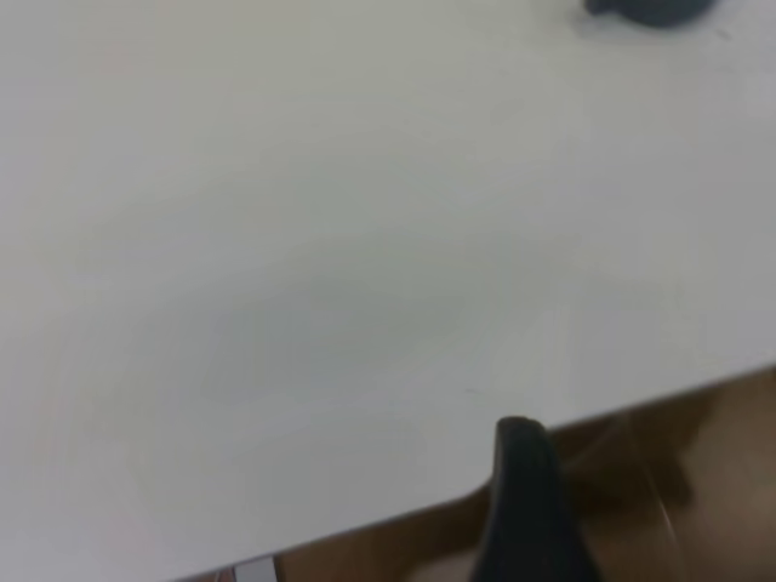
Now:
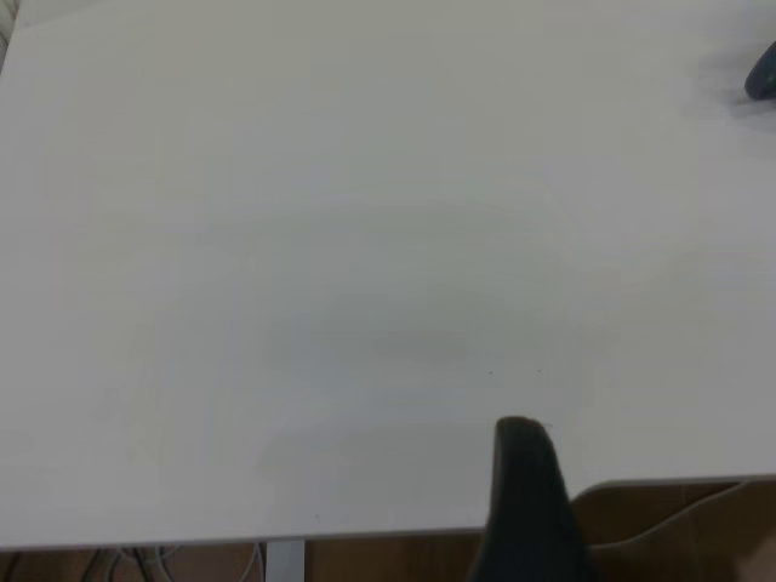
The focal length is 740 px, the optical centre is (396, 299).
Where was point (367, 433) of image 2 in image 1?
[292, 439]
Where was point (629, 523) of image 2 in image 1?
[572, 439]
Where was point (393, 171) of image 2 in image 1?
[261, 162]
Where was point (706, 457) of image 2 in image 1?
[622, 384]
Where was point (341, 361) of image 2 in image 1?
[249, 372]
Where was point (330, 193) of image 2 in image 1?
[199, 198]
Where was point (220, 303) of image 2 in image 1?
[107, 340]
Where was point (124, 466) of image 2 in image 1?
[43, 533]
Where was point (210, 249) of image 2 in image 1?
[83, 284]
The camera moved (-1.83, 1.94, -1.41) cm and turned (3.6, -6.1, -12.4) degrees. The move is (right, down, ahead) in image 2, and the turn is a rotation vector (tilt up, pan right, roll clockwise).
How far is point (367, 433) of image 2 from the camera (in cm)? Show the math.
Match in image 1: (292, 439)
Lens distortion: small
Without the rotation = (292, 439) rotated by (-3.6, 6.1, 12.4) degrees = (337, 468)
Parallax in y = 468 - 433 = 35 px
Pixels from centre = 468 - 299 = 169 px
Depth = (focal length * move down - pixels from centre * move ahead) / parallax = (740 * 1.94 - 169 * (-1.41)) / 35 = (1435.6 - (-238.29)) / 35 = 1673.89 / 35 = 47.8 cm
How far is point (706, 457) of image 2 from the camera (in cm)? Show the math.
Match in image 1: (622, 384)
Lens distortion: small
Without the rotation = (622, 384) rotated by (-3.6, 6.1, 12.4) degrees = (684, 493)
Parallax in y = 493 - 457 = 36 px
Pixels from centre = 493 - 299 = 194 px
Depth = (focal length * move down - pixels from centre * move ahead) / parallax = (740 * 1.94 - 194 * (-1.41)) / 36 = (1435.6 - (-273.54)) / 36 = 1709.14 / 36 = 47.5 cm
